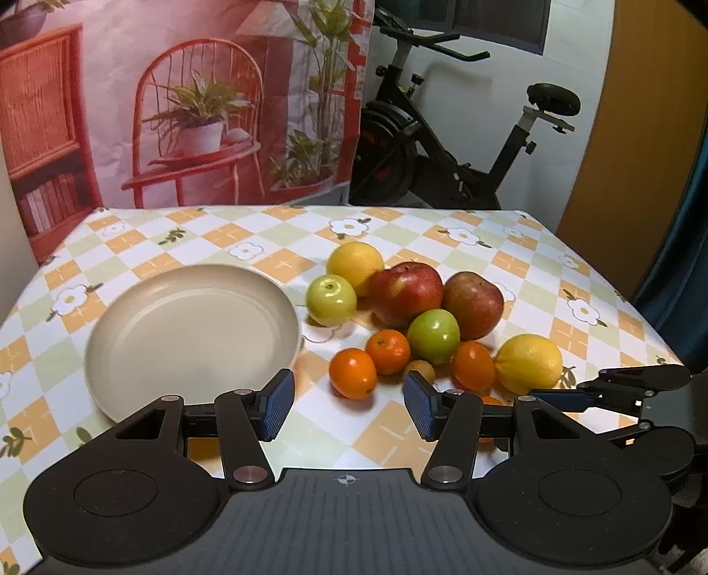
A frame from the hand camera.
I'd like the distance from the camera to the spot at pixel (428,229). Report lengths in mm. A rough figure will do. Approximately 494 millimetres.
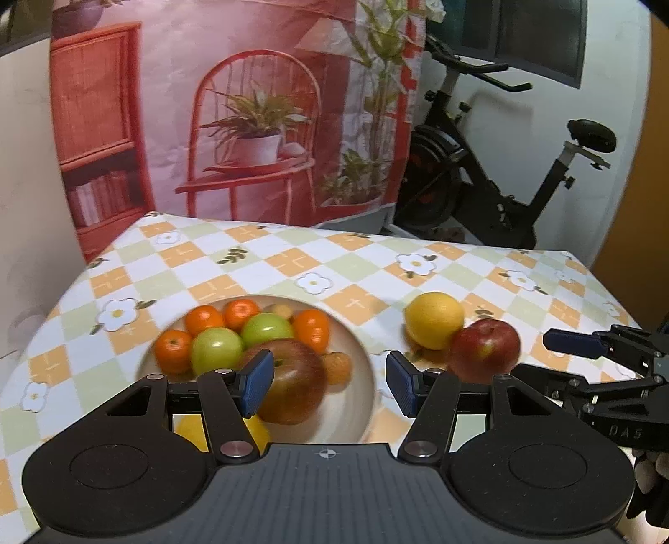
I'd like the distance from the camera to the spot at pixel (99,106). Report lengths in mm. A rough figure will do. Approximately 443 millimetres.
